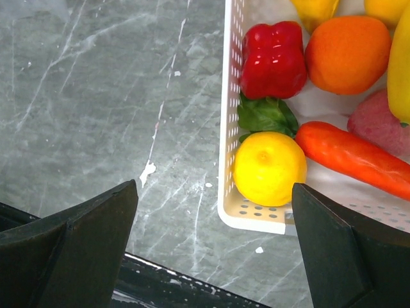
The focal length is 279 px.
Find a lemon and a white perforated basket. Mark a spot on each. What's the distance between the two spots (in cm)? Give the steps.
Lemon: pixel (268, 168), depth ≈ 25.7 cm
White perforated basket: pixel (228, 128), depth ≈ 26.4 cm
Difference in the image plane ≈ 5.3 cm
Depth difference = 26.4 - 25.7 = 0.7 cm
Total distance = sqrt(difference in the image plane^2 + depth difference^2) = sqrt(5.3^2 + 0.7^2) = 5.3 cm
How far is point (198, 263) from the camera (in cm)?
37.5
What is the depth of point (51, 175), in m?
0.389
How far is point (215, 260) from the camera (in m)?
0.370
